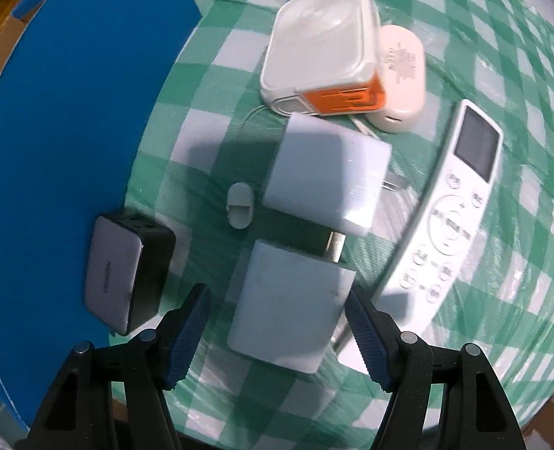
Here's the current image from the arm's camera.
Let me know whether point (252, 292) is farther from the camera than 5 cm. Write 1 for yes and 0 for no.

1

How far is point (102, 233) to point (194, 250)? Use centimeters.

5.7 cm

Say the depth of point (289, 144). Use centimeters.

10.5 cm

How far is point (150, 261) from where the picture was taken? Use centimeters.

11.6 cm

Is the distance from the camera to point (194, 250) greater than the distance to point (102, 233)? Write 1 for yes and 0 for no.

1

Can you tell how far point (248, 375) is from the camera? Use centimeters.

13.7 cm

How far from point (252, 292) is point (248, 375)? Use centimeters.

7.5 cm

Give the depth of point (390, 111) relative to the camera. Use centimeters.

10.2 cm

